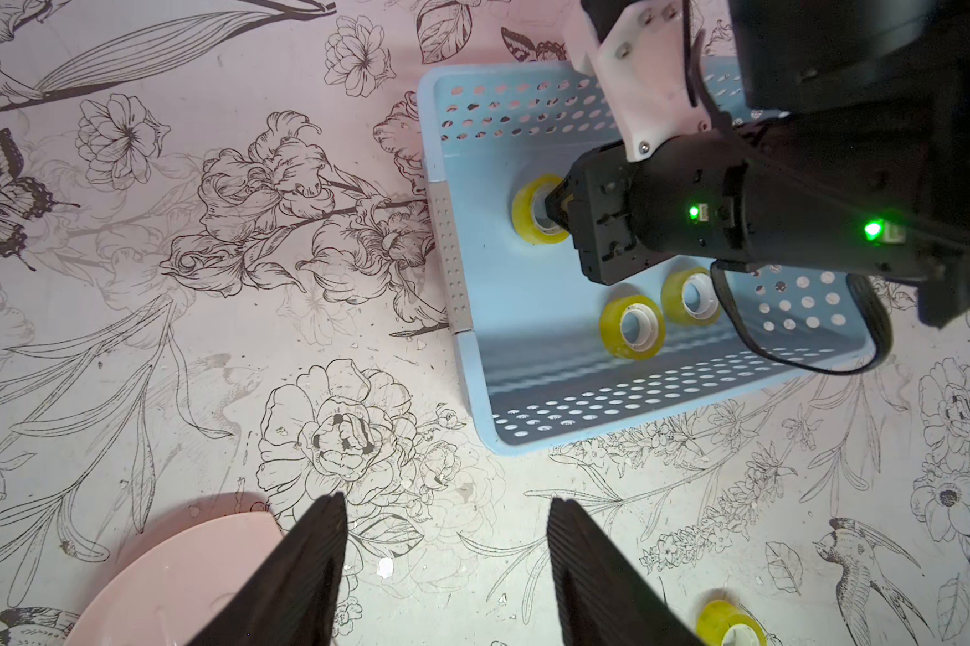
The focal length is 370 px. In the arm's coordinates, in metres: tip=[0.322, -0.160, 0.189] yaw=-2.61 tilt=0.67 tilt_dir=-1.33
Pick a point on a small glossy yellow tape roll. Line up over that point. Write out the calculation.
Small glossy yellow tape roll: at (724, 626)
Spot straight below the gripper: (395, 427)
Gap right in the picture ≈ 0.248 m
Gap up in the picture ≈ -0.142 m
Picture right, in the arm's axes = (cos(yaw), sin(yaw)) = (cos(-2.61), sin(-2.61)) = (-0.862, -0.507)
Picture up, in the arm's axes = (-sin(yaw), cos(yaw)) = (0.507, -0.862)
Move = gap right × picture right + gap up × picture up = 0.248 × (-0.862, -0.507) + (-0.142) × (0.507, -0.862) = (-0.286, -0.003) m
Goal = tip + move = (0.322, -0.160) + (-0.286, -0.003) = (0.036, -0.163) m
Length of the move = √((-0.286)² + (-0.003)²) = 0.286 m
Lined up to begin with (within 0.02 m)? 0.286 ≥ 0.02, so no
